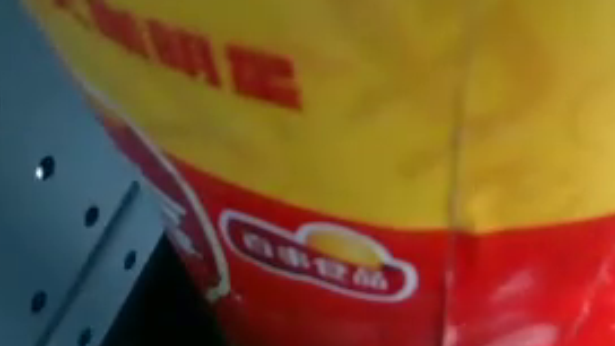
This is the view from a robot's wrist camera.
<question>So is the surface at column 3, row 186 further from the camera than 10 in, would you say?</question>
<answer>No</answer>
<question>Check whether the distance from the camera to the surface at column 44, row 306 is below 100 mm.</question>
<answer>No</answer>
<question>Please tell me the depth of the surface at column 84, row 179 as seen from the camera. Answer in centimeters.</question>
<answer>19.4 cm</answer>
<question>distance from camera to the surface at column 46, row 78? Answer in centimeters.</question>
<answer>17.3 cm</answer>
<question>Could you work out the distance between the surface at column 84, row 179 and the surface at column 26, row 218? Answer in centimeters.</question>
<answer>2.1 cm</answer>
